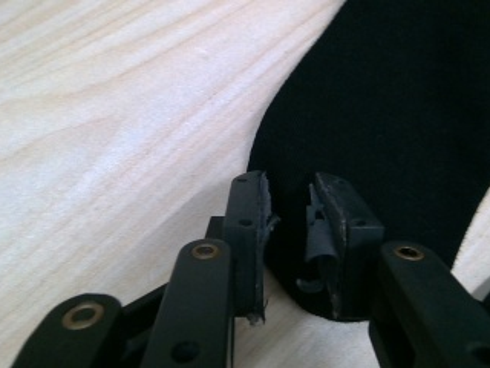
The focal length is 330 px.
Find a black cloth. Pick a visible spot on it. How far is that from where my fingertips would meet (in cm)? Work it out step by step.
Where the fingertips would meet: at (288, 206), depth ≈ 11.4 cm
Black cloth: at (397, 112), depth ≈ 11.6 cm
Forward = object depth − fingertip depth = 11.6 − 11.4 = 0.2 cm
Right of the fingertips ≈ 3.8 cm
Down from the fingertips ≈ -3.2 cm
Total distance = √(forward² + right² + down²) = √(0.2² + 3.8² + (-3.2)²) = 5.0 cm
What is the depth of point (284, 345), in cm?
10.6
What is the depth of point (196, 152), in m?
0.117
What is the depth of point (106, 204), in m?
0.110
